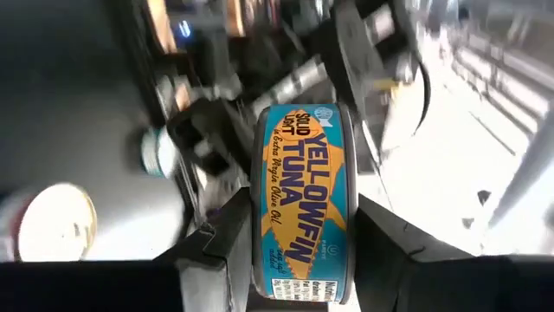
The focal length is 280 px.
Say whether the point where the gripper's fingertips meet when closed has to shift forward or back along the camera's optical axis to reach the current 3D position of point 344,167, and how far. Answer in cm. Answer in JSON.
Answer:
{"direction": "back", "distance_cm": 1.8}

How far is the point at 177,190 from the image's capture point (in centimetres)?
63.0

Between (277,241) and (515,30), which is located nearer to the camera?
(277,241)

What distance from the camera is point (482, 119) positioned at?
7.818ft

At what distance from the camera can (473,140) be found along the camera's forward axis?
248.2cm

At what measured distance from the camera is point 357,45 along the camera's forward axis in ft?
0.56

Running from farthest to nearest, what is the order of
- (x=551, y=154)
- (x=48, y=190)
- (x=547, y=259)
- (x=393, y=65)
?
(x=551, y=154), (x=48, y=190), (x=393, y=65), (x=547, y=259)

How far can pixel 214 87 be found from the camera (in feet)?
1.55

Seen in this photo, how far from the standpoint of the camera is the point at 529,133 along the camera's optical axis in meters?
2.06

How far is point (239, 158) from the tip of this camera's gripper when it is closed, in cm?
6.3

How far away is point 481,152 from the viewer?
8.012ft

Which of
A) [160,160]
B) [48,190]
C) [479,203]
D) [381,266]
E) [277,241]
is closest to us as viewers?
[381,266]

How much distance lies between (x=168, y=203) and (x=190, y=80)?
26.2 cm

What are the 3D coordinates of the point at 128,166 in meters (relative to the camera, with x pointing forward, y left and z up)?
(0.442, 0.232, -0.021)

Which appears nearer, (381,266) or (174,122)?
(381,266)

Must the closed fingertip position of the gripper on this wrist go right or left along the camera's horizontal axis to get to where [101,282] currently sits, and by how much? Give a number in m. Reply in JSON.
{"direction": "left", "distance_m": 0.032}

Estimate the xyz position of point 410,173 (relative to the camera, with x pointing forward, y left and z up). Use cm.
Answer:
(287.6, -139.1, -20.8)

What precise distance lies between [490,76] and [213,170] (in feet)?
9.10

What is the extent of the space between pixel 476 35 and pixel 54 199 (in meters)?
2.92

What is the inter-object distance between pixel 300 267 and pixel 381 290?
0.092ft

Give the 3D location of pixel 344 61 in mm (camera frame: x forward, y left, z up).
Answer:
(154, -38, 50)

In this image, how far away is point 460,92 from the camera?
2.50m

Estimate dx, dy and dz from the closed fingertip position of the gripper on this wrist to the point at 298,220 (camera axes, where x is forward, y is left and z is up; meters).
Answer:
(-0.021, 0.003, -0.003)

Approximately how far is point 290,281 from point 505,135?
284.8cm

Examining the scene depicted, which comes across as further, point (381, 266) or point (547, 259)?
point (381, 266)

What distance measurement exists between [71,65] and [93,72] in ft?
0.13

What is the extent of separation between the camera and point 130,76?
1.479 ft
